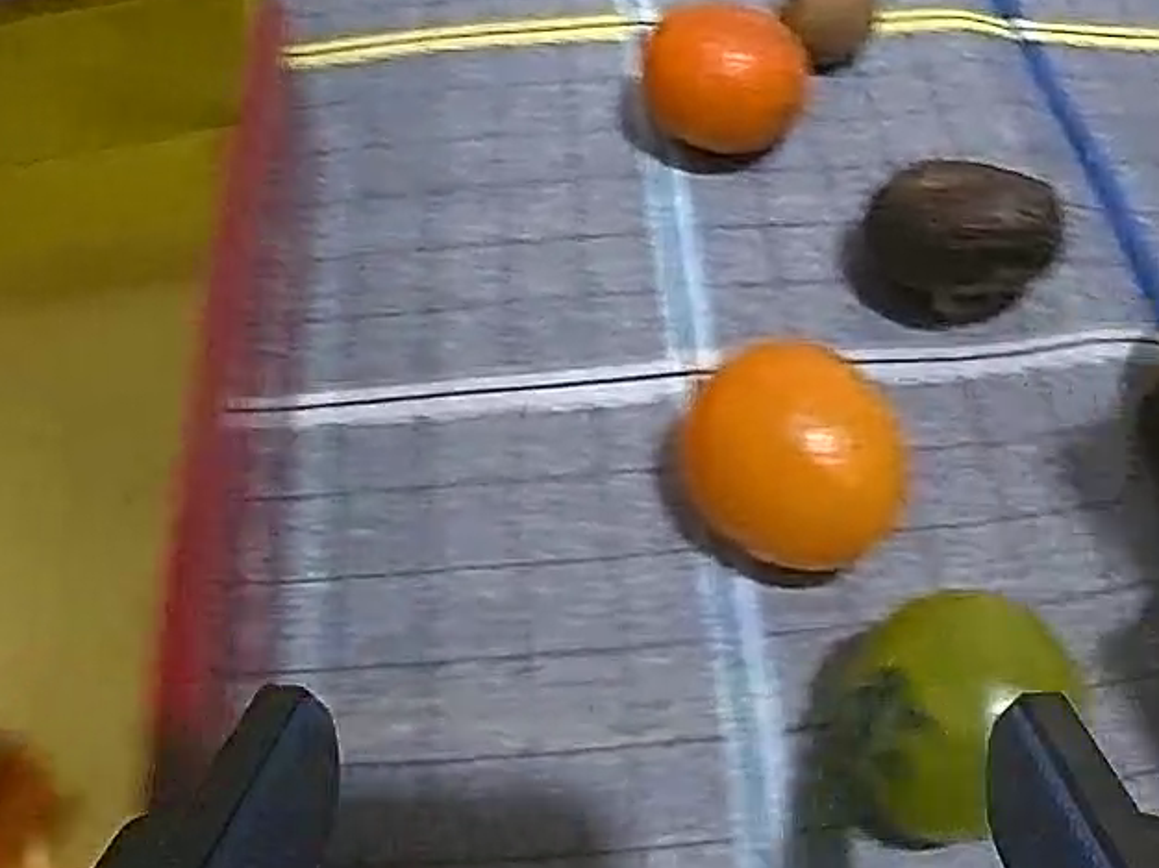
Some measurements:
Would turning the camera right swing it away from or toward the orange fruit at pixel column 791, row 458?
Toward.
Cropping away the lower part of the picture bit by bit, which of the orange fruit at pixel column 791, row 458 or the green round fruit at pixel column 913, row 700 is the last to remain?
The orange fruit.
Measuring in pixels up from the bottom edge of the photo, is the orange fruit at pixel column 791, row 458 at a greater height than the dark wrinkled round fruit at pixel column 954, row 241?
No.
